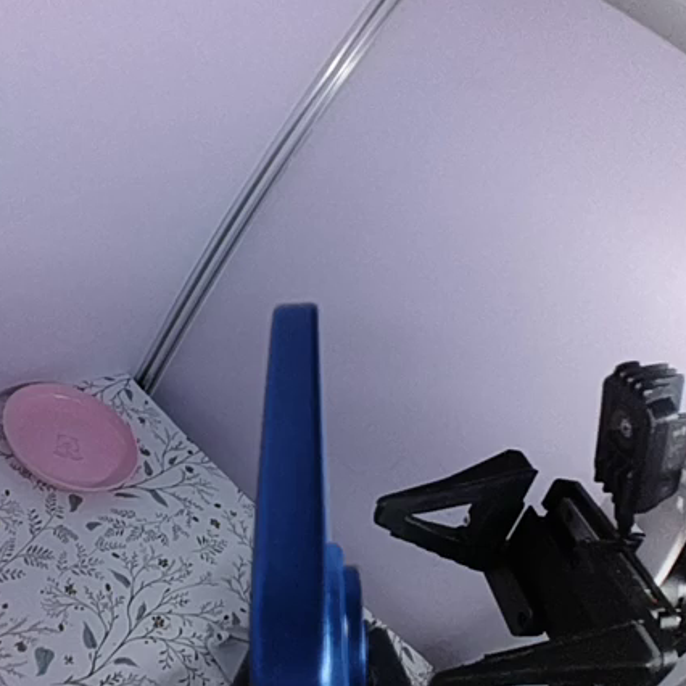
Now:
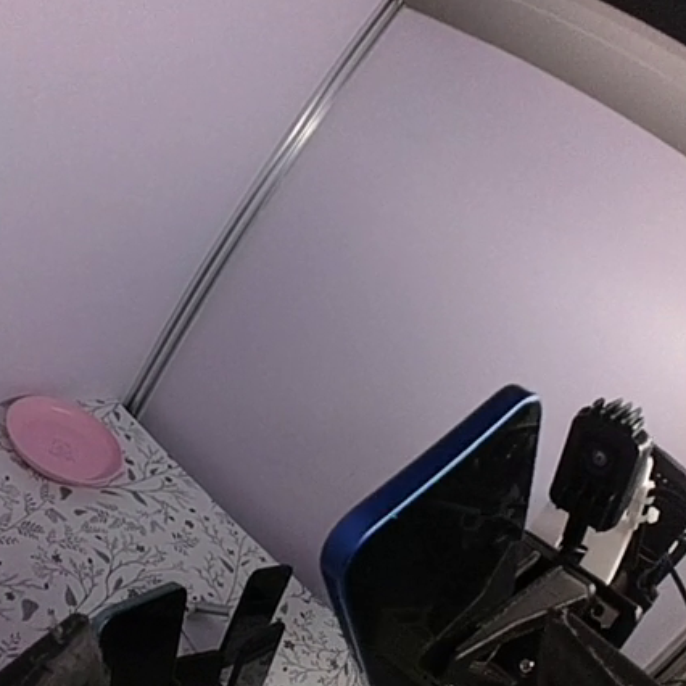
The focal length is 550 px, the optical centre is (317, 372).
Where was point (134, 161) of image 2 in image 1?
[141, 109]
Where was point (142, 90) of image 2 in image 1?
[150, 23]
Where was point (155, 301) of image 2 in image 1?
[169, 267]
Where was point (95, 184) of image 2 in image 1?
[94, 139]
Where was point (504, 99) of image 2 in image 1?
[580, 43]
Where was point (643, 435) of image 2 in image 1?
moved
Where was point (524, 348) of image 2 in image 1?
[596, 335]
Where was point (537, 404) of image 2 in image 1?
moved
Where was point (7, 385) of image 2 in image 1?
[2, 376]
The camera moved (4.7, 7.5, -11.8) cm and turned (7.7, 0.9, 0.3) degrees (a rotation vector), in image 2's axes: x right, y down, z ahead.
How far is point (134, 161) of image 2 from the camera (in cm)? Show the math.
In image 1: (141, 109)
Lens distortion: too large to triangulate
Depth by eye ≈ 70.8 cm
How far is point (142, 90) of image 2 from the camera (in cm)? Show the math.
In image 1: (150, 23)
Lens distortion: too large to triangulate
Depth by eye ≈ 63.7 cm
